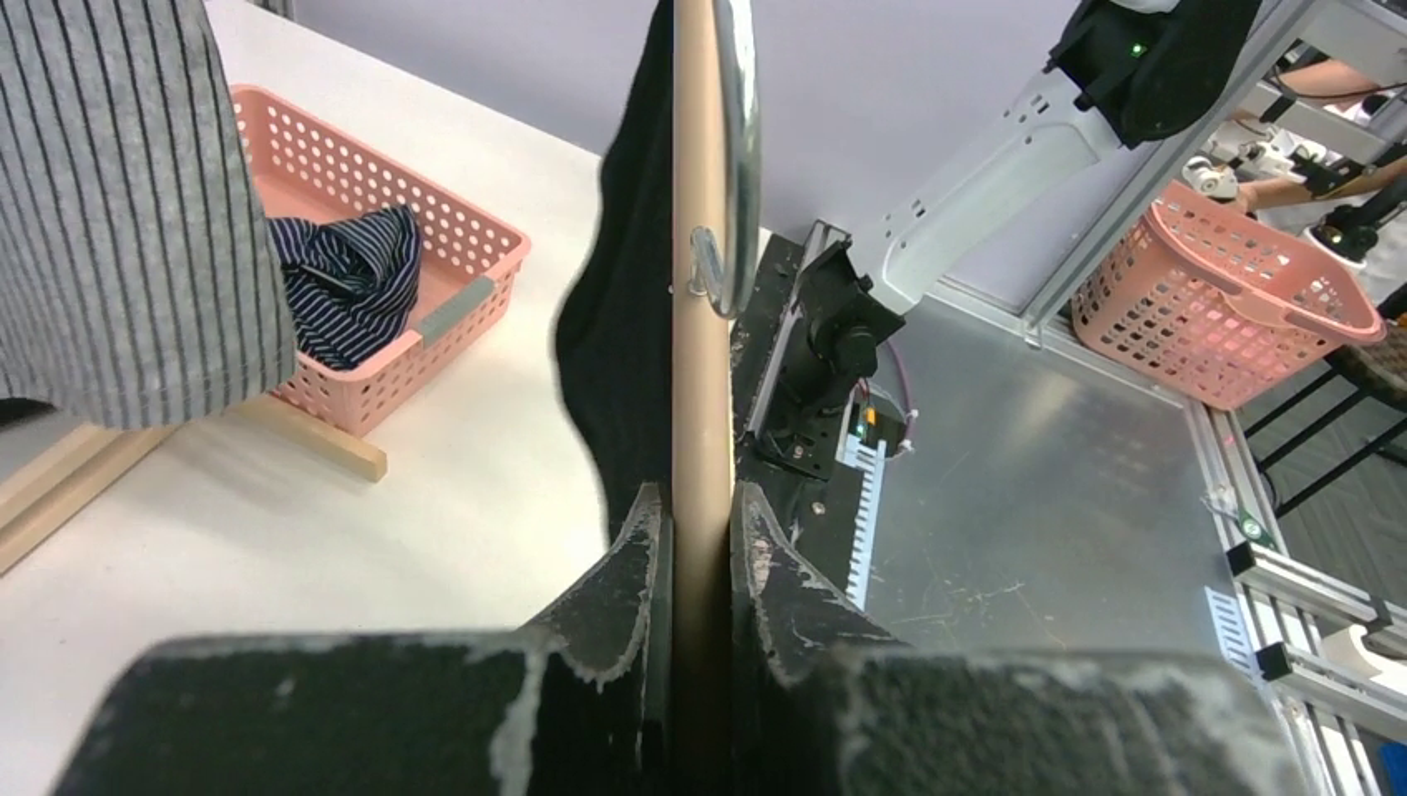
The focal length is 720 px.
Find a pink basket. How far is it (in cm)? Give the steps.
Pixel: (1213, 302)
Endpoints: (1112, 253), (1324, 355)
Size in pixels = sqrt((1324 - 1112)^2 + (355 - 253)^2) = 235 px
Real size: about 25.8 cm
Depth = focal length * real size / size in pixels = 720 * 25.8 / 235 = 79.0 cm
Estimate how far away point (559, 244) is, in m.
0.719
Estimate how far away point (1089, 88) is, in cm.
45.7
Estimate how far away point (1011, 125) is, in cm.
49.5
